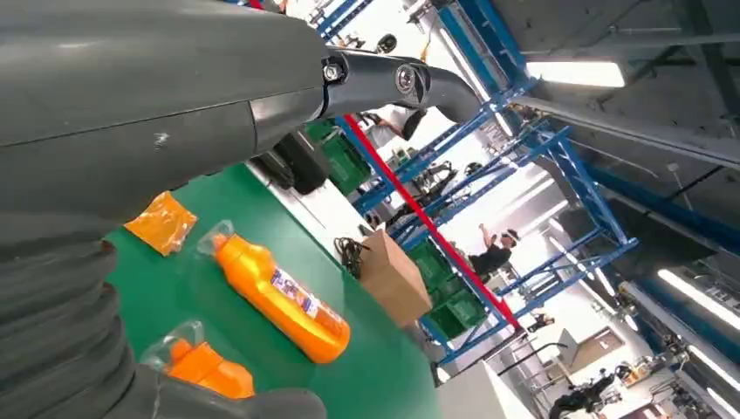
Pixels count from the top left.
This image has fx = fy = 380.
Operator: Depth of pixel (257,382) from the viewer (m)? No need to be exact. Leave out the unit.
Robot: 0.49
